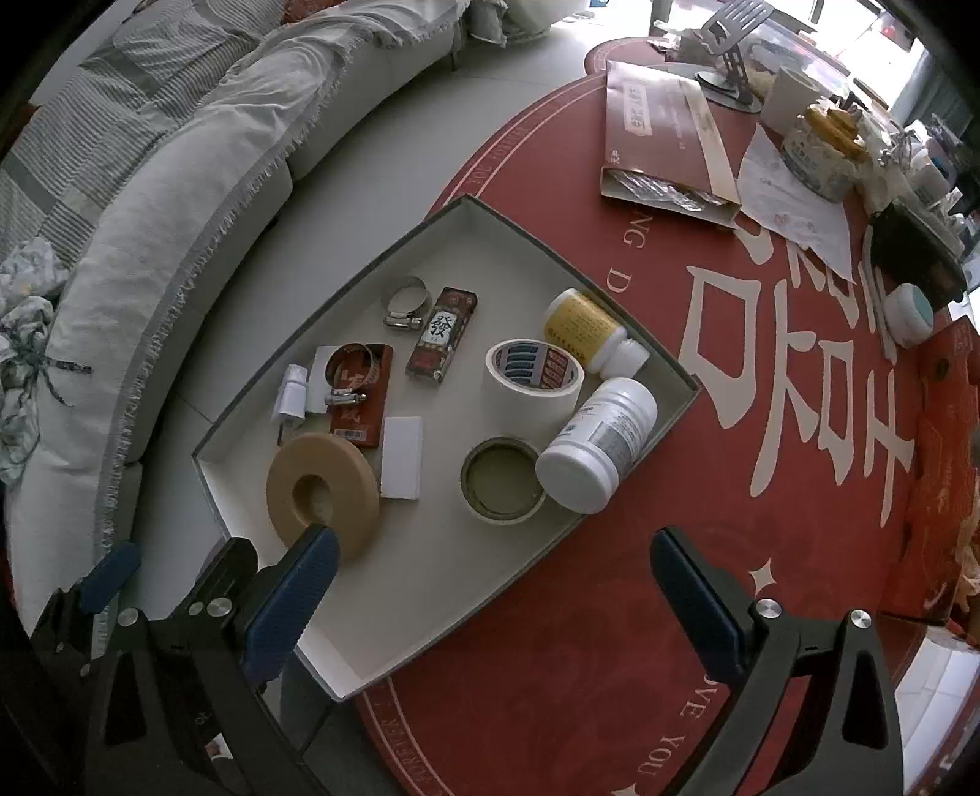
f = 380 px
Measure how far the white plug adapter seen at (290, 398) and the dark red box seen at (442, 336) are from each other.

about 11 cm

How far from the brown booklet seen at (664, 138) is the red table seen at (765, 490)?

about 32 cm

